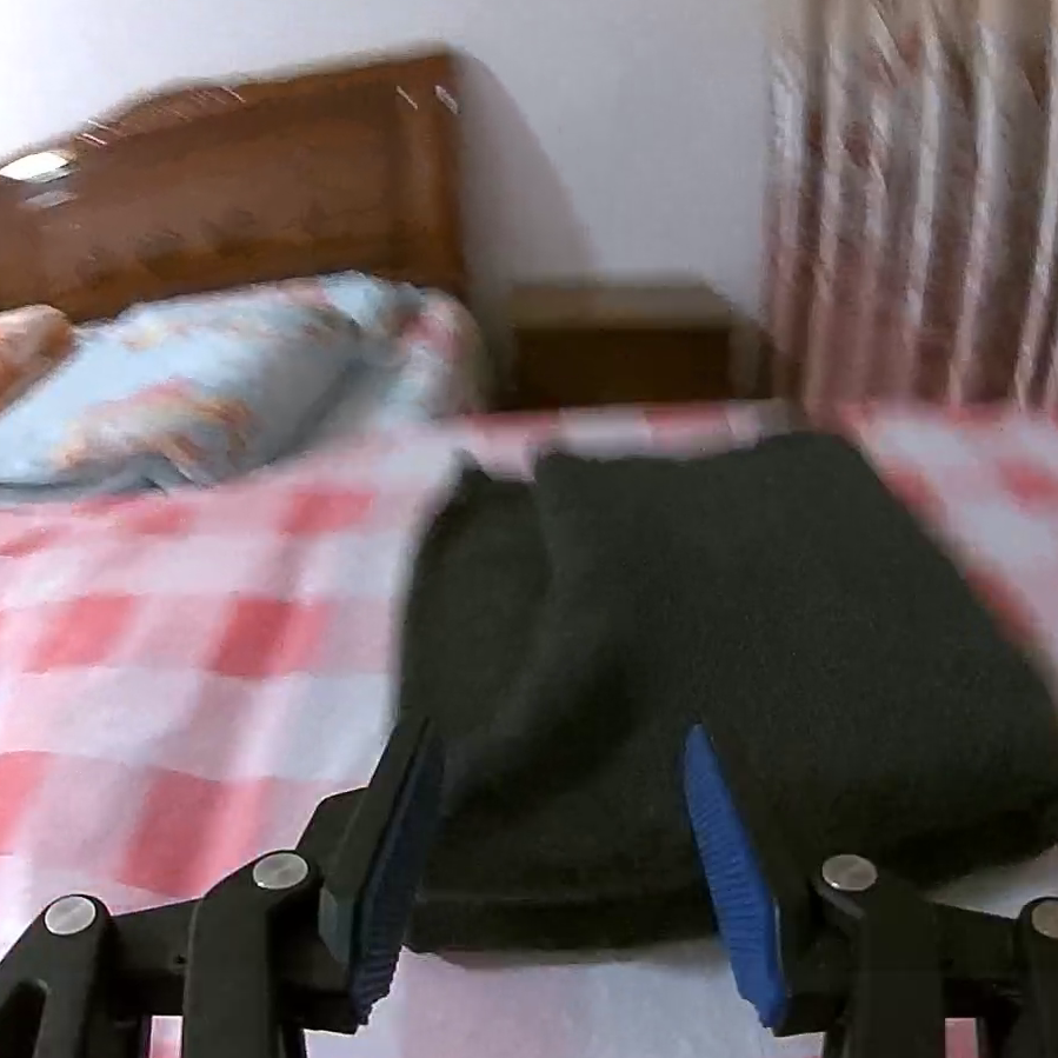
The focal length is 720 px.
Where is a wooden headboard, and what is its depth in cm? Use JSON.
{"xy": [195, 188], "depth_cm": 142.4}
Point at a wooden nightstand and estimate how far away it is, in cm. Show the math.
Location: (587, 343)
Endpoints: (514, 344), (731, 344)
Span in the image = 731 - 514 = 217 px
Actual span ≈ 45.0 cm
Distance = focal length * actual span / span in the image = 720 * 45.0 / 217 = 149.3 cm
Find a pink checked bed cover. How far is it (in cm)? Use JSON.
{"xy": [122, 698], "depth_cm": 28.3}
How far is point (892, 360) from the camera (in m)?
1.104
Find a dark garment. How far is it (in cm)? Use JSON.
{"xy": [600, 609], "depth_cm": 22.2}
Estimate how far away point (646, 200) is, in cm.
160.5
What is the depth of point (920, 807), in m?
0.160
